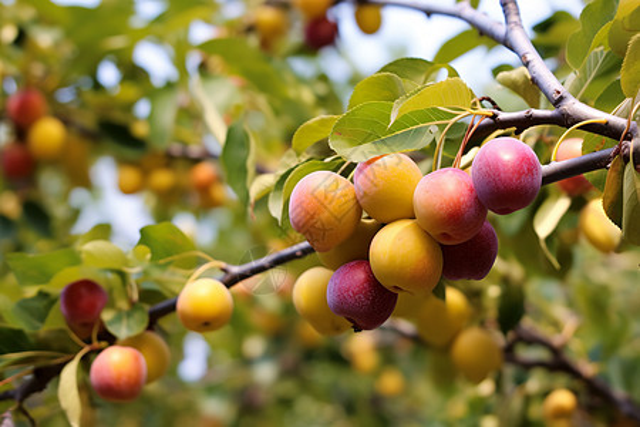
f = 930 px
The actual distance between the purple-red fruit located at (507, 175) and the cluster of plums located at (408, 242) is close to 6 centimeters.
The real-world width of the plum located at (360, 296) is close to 4 centimeters.
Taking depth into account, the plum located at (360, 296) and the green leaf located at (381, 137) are 9 centimeters apart.
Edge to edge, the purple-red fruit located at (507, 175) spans 4 centimeters.
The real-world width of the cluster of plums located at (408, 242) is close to 13 centimeters.
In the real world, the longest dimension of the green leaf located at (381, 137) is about 7 centimeters.
